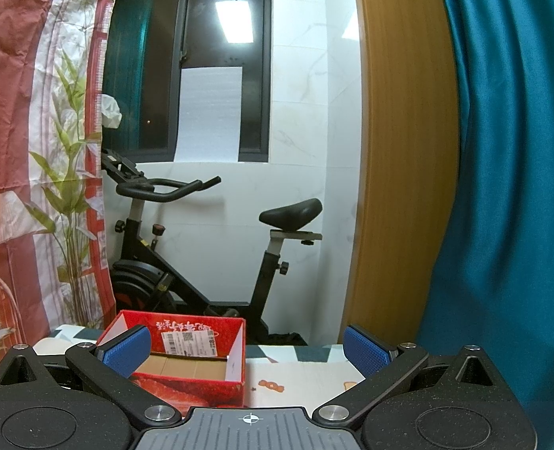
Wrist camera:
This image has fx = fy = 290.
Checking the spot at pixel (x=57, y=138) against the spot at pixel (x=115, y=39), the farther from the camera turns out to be the spot at pixel (x=115, y=39).
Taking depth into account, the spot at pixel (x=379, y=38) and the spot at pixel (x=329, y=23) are 25.4 in apart.
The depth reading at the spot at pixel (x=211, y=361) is 25.9 in.
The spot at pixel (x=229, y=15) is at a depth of 54.5 in.
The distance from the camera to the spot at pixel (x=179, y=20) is 53.8 in.
